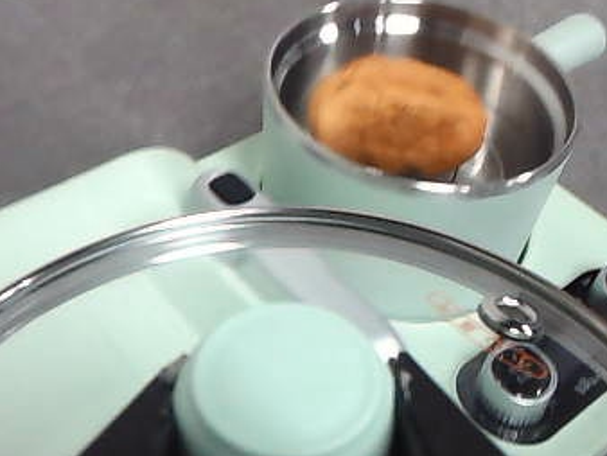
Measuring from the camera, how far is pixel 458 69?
0.462 m

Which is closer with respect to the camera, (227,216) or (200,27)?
(227,216)

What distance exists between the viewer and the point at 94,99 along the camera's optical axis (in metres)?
0.596

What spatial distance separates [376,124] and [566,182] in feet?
0.772

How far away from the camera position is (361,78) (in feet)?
1.377

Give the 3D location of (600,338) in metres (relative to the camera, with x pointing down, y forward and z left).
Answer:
(0.022, 0.164, -0.059)

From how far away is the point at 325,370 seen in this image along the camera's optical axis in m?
0.110

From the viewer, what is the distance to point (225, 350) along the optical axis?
11.2 cm

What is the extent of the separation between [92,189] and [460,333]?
7.83 inches

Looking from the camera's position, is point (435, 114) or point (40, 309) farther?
point (435, 114)

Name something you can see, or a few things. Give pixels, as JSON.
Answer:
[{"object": "glass lid", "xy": [56, 334]}]

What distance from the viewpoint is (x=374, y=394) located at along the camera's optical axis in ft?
0.342

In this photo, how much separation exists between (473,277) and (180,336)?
0.203 m

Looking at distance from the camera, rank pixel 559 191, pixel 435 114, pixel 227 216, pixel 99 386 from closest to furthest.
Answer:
pixel 227 216 < pixel 99 386 < pixel 435 114 < pixel 559 191

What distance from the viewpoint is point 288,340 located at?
0.114 metres

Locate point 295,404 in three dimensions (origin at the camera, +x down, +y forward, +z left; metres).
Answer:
(0.023, 0.105, 0.001)

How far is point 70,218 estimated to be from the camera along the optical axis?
403 mm

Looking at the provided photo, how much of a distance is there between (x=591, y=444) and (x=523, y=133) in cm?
15.9
